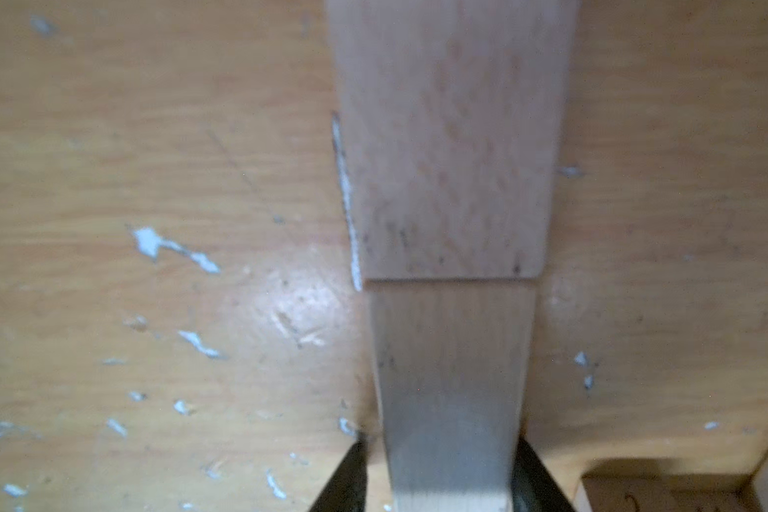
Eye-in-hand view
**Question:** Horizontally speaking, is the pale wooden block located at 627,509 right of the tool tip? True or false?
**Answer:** true

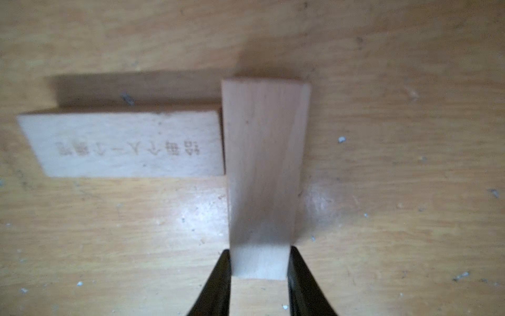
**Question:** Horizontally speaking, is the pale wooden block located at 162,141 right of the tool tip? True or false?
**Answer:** false

